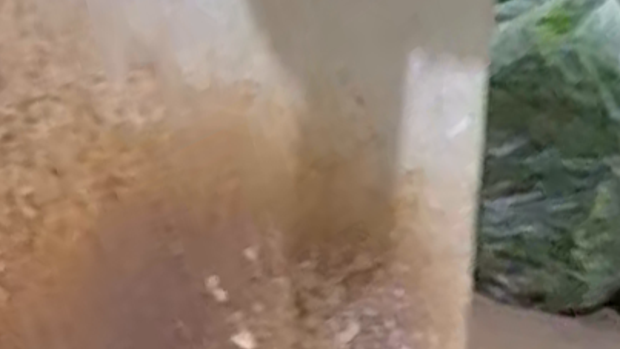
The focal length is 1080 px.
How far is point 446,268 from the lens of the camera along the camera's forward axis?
0.599 metres

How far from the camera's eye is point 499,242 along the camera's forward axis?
187.5 centimetres

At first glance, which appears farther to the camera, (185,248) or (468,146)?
(468,146)

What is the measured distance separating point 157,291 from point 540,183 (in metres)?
1.513

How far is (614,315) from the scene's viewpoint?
180.1cm

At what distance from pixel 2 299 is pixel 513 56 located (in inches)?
65.30

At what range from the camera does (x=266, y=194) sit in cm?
42.9

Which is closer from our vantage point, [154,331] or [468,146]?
[154,331]

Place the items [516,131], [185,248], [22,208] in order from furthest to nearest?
[516,131], [185,248], [22,208]

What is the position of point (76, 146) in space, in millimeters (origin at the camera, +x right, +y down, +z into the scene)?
(-73, -9, 335)

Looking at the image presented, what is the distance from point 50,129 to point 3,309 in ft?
0.181

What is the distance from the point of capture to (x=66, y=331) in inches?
13.54

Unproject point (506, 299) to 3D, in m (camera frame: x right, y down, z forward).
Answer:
(0.339, 0.215, 1.865)

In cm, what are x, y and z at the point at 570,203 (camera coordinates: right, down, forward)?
(43.5, 4.9, 182.1)

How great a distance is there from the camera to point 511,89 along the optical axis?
6.278 ft

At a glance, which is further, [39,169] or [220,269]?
[220,269]

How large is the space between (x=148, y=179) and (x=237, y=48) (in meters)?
0.064

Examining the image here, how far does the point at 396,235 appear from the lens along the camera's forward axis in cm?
54.1

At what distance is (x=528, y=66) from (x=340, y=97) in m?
1.465

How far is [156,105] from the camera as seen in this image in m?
0.364

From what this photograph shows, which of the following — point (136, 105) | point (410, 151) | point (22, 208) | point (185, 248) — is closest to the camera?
point (22, 208)

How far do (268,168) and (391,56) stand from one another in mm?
108

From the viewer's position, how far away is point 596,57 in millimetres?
1778
